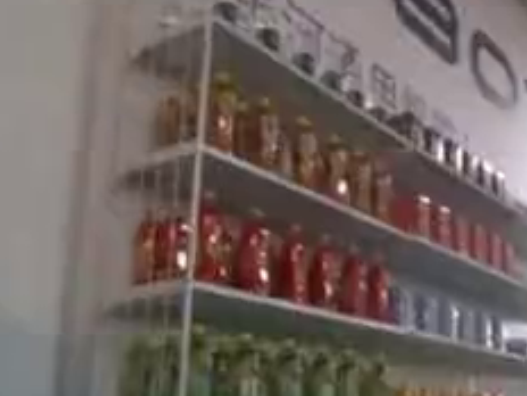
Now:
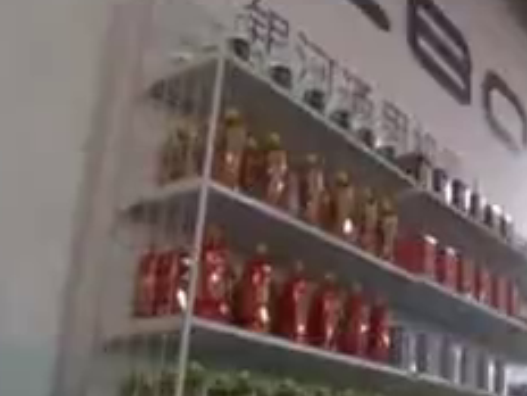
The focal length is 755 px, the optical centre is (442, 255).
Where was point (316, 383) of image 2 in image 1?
[317, 344]
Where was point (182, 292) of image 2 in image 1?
[182, 257]
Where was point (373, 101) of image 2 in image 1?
[361, 63]
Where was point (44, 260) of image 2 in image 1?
[42, 231]
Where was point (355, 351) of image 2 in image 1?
[354, 311]
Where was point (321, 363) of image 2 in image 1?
[321, 323]
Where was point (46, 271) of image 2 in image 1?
[45, 242]
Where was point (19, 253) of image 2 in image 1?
[17, 225]
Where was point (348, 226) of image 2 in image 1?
[343, 188]
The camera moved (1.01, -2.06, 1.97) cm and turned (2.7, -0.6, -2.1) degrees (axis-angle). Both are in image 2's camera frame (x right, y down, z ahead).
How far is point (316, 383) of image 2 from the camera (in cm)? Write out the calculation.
In image 1: (317, 344)
Lens distortion: small
Without the rotation = (317, 344) rotated by (-2.7, 0.6, 2.1) degrees = (320, 376)
Disparity in y = 376 - 383 = -7 px, too small to triangulate
Depth by eye ≈ 210.1 cm
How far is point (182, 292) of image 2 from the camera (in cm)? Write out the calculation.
In image 1: (182, 257)
Lens distortion: small
Without the rotation = (182, 257) rotated by (-2.7, 0.6, 2.1) degrees = (190, 283)
Disparity in y = 283 - 292 = -9 px, too small to triangulate
Depth by eye ≈ 170.8 cm
